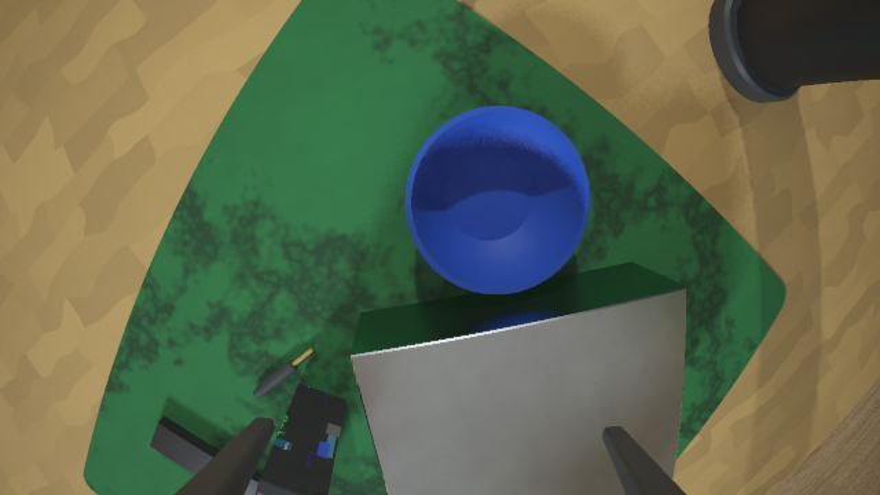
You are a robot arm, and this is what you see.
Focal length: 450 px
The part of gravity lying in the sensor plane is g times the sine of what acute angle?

12 degrees.

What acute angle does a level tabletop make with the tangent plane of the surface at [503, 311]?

90 degrees.

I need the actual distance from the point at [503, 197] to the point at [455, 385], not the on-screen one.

109 millimeters.

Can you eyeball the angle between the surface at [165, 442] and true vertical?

90 degrees.

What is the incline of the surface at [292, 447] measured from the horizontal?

90 degrees.

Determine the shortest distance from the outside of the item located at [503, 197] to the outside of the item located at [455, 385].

7 millimeters.

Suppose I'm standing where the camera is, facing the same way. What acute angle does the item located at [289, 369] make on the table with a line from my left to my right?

38 degrees.

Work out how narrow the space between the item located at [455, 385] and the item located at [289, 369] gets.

32 millimeters.

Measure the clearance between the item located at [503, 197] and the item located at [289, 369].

94 millimeters.

